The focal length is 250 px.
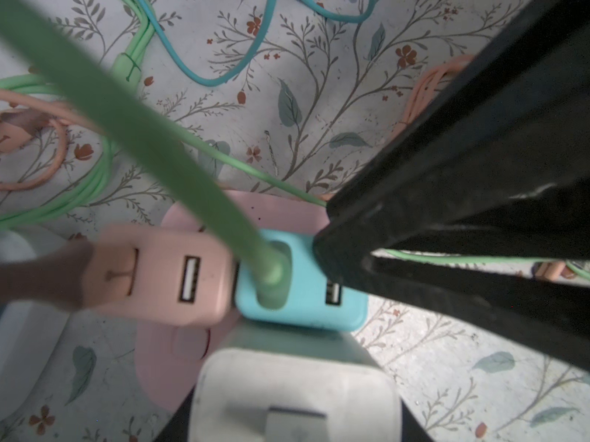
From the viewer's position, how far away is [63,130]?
0.494 feet

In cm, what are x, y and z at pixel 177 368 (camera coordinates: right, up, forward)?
(-5.3, -6.3, 11.2)

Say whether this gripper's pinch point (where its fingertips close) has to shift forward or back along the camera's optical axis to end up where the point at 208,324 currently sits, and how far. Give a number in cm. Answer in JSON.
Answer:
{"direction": "back", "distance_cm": 2.2}

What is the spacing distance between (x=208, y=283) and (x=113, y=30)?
0.635 feet

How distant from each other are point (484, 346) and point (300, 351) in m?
0.148

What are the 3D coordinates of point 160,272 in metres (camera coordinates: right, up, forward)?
(-0.038, -0.014, 0.069)

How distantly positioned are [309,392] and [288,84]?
165 mm

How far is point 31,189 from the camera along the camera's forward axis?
14.7cm

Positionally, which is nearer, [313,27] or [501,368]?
[501,368]

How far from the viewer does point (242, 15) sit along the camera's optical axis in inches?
6.78

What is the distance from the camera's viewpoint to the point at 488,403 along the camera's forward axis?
5.72 inches

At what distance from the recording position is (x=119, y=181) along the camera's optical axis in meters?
0.151

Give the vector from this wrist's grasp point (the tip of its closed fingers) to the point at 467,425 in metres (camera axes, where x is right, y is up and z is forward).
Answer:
(0.100, -0.058, 0.049)

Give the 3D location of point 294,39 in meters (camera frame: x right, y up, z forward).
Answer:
(0.000, 0.118, 0.172)

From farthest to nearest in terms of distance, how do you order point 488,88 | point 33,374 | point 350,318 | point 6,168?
point 6,168, point 33,374, point 350,318, point 488,88

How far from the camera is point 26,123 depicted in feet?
0.432

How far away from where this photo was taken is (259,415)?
0.180 ft

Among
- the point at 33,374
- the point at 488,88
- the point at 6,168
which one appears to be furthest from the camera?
the point at 6,168

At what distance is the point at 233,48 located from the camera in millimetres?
168

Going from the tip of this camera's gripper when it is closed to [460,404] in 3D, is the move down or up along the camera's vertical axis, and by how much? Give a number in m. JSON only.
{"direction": "down", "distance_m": 0.048}

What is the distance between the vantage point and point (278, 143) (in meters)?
0.160

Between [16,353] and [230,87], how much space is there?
6.74 inches

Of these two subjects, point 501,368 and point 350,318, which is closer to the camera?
point 350,318

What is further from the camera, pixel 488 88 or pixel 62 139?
pixel 62 139

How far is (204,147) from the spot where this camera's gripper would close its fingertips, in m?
0.121

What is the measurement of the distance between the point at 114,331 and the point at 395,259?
15.5 centimetres

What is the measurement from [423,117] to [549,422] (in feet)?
0.638
